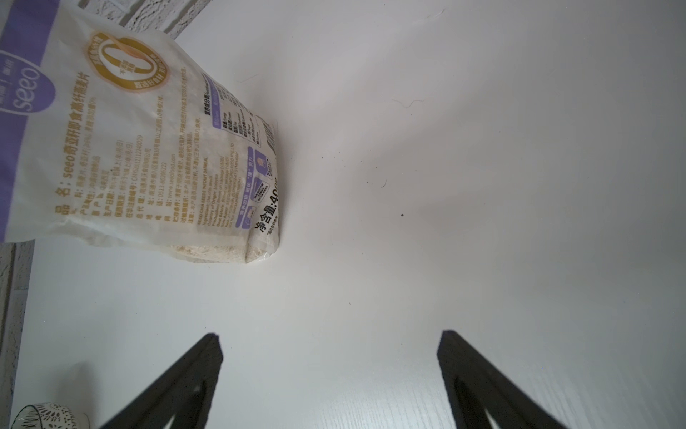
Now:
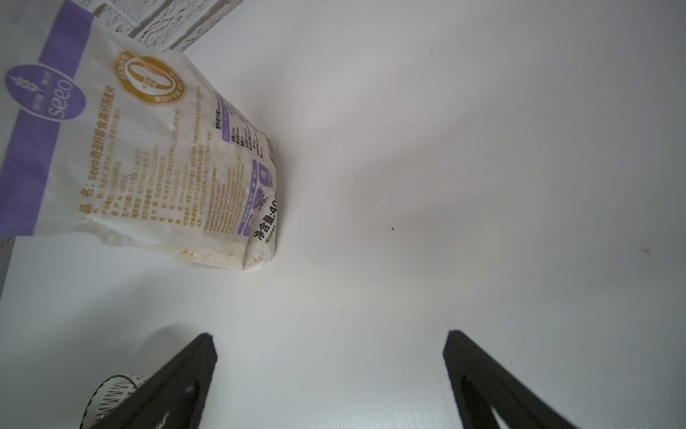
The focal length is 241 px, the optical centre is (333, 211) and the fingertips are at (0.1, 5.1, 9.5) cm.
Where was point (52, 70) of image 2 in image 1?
[15, 58]
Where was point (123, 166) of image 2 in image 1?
[103, 160]
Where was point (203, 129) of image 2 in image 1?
[190, 116]
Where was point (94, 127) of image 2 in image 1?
[68, 120]
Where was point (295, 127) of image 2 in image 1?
[295, 108]
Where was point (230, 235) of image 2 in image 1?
[227, 229]
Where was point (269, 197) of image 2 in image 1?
[268, 186]
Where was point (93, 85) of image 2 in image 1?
[64, 72]
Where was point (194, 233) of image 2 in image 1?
[187, 230]
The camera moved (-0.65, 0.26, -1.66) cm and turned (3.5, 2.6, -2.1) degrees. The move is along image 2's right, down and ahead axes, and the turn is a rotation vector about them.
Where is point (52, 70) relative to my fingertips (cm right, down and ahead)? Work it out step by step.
Same point in image 1: (15, 58)
Lens distortion: small
Corrected for the turn = (15, 58) rotated by (-3.5, -2.6, 2.1) degrees = (2, 57)
Parallax in x = 2 - 52 = -50 px
Pixels from centre = 2 - 333 = -331 px
Depth = (focal length * move right - pixels from centre * move ahead) / parallax = (241 * (-0.65) - (-331) * (-1.66)) / (-50) = (-156.65 - 549.46) / (-50) = -706.11 / (-50) = 14.1 cm
Right of the camera: about -16.5 cm
Down from the camera: about -7.7 cm
Offset = (right, down, depth) - fingertips = (-16.5, -7.7, 14.1) - (0.1, 5.1, 9.5) = (-16.6, -12.8, 4.6) cm
If I closed now, would that point be between the fingertips? no
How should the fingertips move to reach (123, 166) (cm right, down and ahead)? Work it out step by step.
Same point in image 1: (103, 160)
Lens distortion: small
Corrected for the turn = (103, 160) rotated by (-3.5, -2.6, 2.1) degrees = (86, 164)
Parallax in x = 86 - 123 = -37 px
Pixels from centre = 86 - 333 = -247 px
Depth = (focal length * move right - pixels from centre * move ahead) / parallax = (241 * (-0.65) - (-247) * (-1.66)) / (-37) = (-156.65 - 410.02) / (-37) = -566.67 / (-37) = 15.3 cm
Right of the camera: about -13.3 cm
Down from the camera: about -2.7 cm
Offset = (right, down, depth) - fingertips = (-13.3, -2.7, 15.3) - (0.1, 5.1, 9.5) = (-13.4, -7.8, 5.8) cm
If I closed now, would that point be between the fingertips? no
